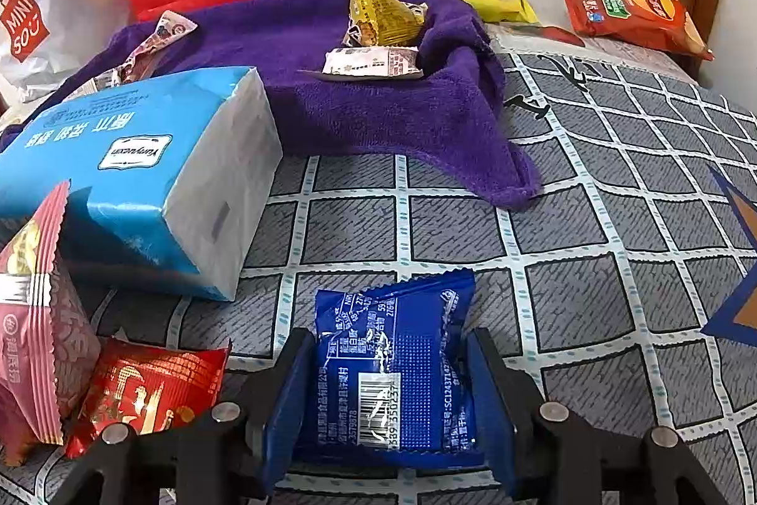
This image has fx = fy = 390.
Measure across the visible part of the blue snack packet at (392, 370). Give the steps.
Actual span ≈ 4.3 cm
Edges: (314, 374), (464, 368)
Span in the image = √((464 − 314)² + (374 − 368)²) = 150 px
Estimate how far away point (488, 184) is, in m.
0.161
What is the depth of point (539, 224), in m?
0.150
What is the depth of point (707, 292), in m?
0.124
